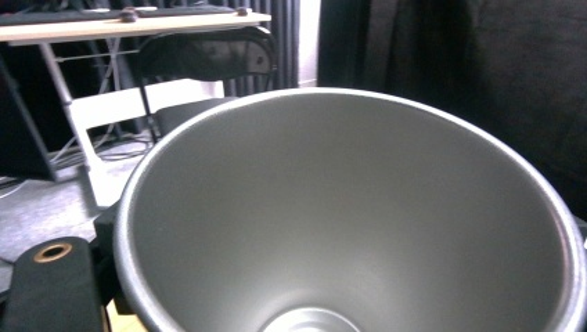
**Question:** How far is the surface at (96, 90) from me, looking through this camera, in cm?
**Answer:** Approximately 164.6 cm.

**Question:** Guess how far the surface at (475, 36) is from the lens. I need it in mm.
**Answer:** Approximately 1112 mm.

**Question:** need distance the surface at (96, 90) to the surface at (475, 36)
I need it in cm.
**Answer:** Approximately 184.8 cm.

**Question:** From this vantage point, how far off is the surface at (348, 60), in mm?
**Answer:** Approximately 1361 mm.

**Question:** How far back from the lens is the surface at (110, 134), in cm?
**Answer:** Approximately 185.0 cm.

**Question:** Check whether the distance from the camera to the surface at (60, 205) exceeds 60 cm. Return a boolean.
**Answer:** True

